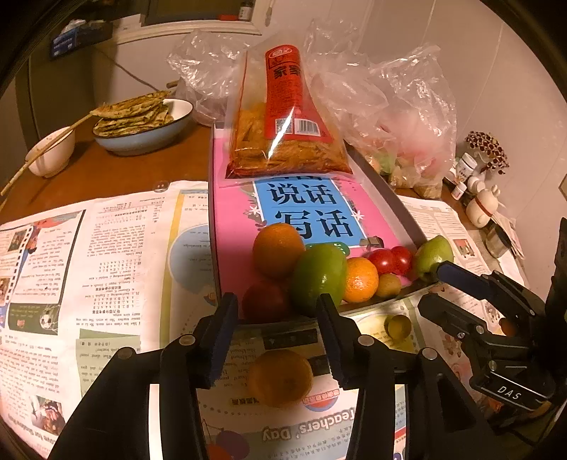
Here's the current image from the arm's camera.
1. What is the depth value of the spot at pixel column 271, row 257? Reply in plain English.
About 15.7 centimeters from the camera.
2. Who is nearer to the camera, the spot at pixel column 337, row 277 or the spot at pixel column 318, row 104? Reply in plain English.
The spot at pixel column 337, row 277 sits closer.
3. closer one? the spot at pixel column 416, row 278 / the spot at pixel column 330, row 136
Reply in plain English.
The spot at pixel column 416, row 278 is nearer.
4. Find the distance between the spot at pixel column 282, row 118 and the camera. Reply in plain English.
The depth is 23.8 centimeters.
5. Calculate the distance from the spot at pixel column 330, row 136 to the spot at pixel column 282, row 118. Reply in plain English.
Approximately 7.8 centimeters.
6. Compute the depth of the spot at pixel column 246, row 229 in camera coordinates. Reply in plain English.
20.7 centimeters, roughly.
